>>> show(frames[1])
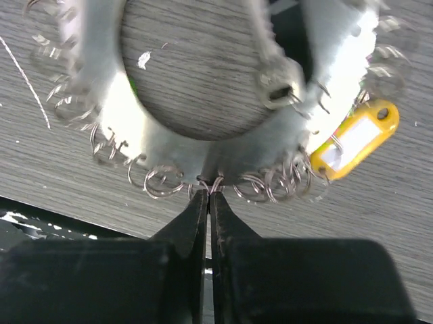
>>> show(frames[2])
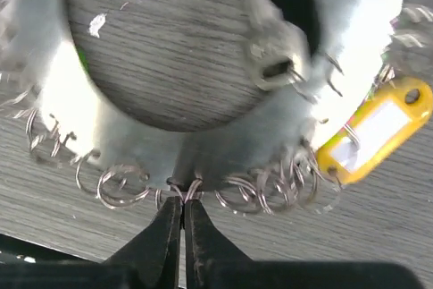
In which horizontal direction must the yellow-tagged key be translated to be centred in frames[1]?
left
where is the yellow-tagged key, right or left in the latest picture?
right
